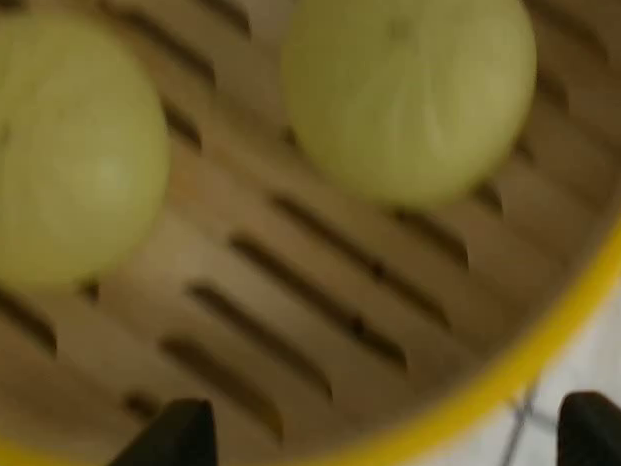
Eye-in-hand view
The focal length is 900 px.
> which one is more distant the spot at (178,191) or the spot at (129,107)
The spot at (178,191).
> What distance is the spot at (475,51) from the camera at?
7.4 inches.
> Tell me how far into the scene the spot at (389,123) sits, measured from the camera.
7.5 inches.
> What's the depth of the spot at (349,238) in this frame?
8.5 inches.
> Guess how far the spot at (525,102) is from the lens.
7.7 inches.
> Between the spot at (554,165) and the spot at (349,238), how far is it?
2.0 inches.
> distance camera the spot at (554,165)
8.4 inches.
